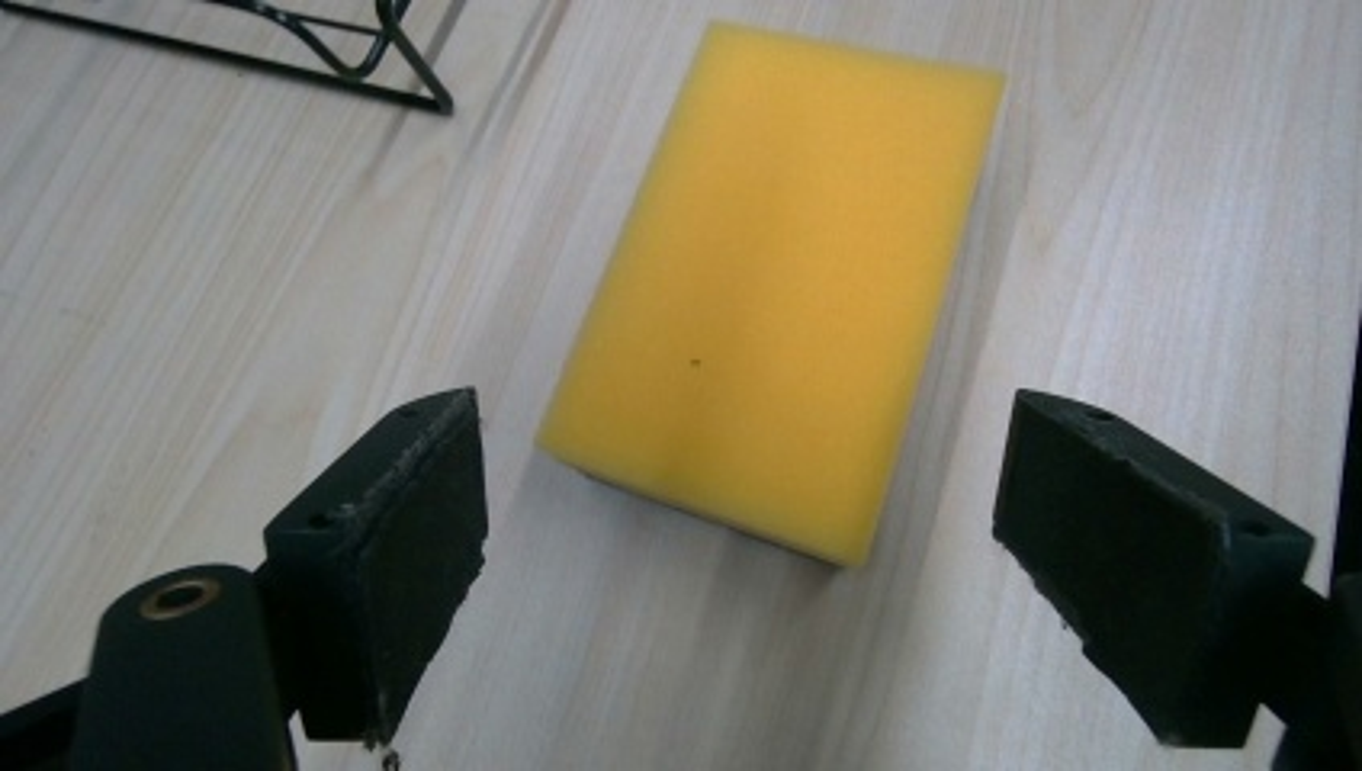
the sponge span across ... 7 centimeters
